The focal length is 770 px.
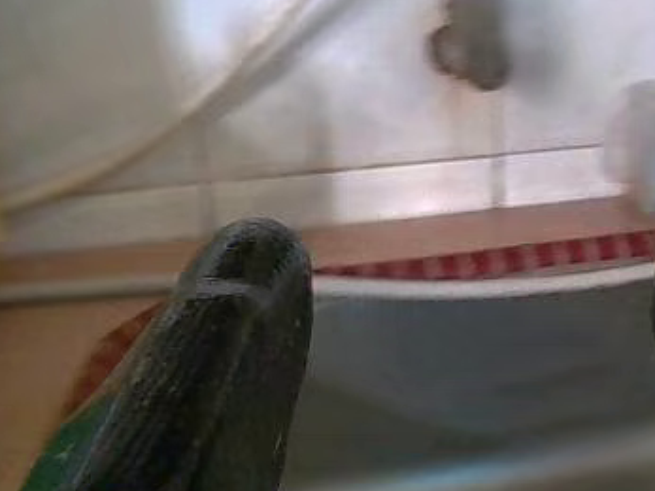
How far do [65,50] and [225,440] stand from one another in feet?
1.425

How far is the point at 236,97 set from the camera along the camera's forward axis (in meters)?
0.472

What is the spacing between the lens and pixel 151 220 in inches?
19.69

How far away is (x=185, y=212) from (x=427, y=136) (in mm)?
162

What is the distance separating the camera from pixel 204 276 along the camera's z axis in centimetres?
8.4

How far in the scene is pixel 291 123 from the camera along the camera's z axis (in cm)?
48.2

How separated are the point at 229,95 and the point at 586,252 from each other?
0.774 ft

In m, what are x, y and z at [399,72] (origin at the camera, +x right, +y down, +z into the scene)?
(0.045, -0.108, 0.472)

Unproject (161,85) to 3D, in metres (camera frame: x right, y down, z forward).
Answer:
(-0.098, -0.096, 0.468)

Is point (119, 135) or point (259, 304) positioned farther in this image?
point (119, 135)

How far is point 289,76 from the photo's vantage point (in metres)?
0.470

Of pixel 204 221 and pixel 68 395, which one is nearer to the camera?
pixel 68 395

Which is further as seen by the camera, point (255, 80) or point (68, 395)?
point (255, 80)

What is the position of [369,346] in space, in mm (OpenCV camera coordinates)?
(25, 58, 447)

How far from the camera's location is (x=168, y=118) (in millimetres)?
474

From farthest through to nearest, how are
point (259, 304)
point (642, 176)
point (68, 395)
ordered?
point (642, 176) > point (68, 395) > point (259, 304)

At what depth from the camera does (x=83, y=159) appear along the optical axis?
48.2 centimetres

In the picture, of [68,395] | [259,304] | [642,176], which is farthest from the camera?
[642,176]

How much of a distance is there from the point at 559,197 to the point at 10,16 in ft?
1.169

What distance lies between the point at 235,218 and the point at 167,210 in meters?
0.042

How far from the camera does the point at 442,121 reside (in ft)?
1.600

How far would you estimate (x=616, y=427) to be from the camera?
481mm

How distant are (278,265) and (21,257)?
17.35 inches
